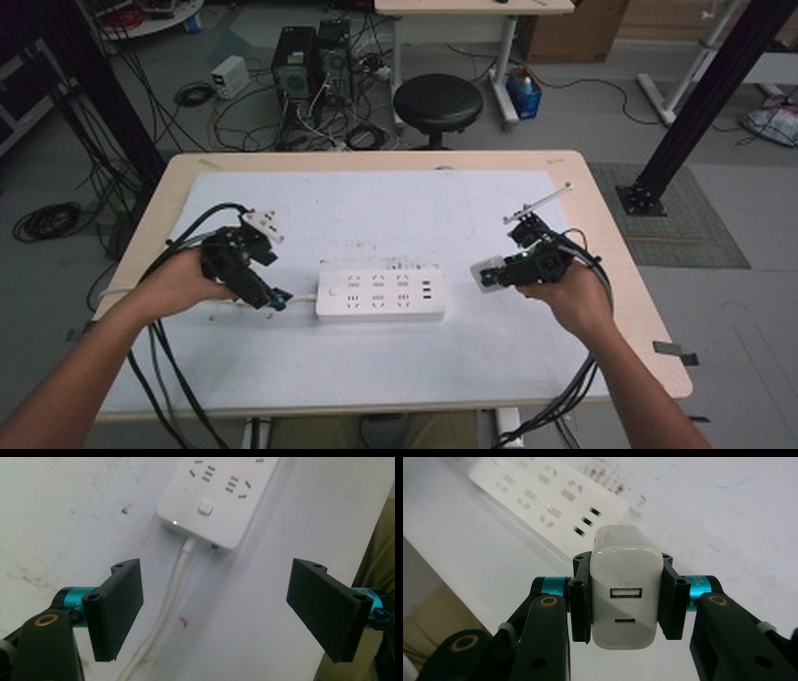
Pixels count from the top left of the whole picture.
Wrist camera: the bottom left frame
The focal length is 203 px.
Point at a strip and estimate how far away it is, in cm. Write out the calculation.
Location: (219, 494)
Endpoints: (177, 470), (255, 507)
Size in pixels = √((255 − 177)² + (507 − 470)²) = 86 px
Real size ≈ 8.4 cm
Distance = focal length × real size / size in pixels = 203 × 8.4 / 86 = 19.8 cm
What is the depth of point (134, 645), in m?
0.208
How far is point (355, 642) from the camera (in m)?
0.072
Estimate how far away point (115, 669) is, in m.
0.205
